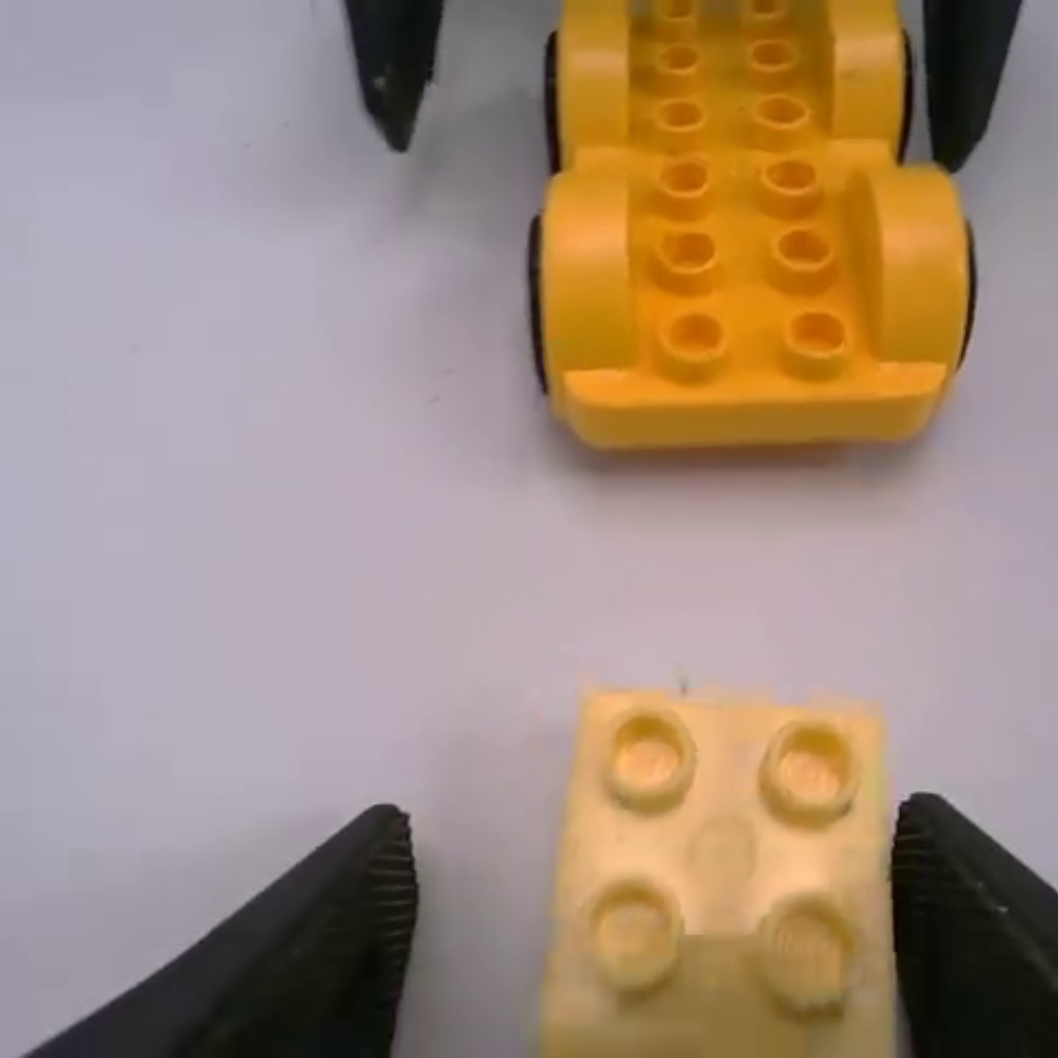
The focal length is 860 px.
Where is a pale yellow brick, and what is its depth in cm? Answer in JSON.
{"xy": [721, 847], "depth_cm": 8.3}
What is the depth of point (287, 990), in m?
0.063
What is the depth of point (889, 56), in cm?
13.6
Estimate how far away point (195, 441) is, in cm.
13.4
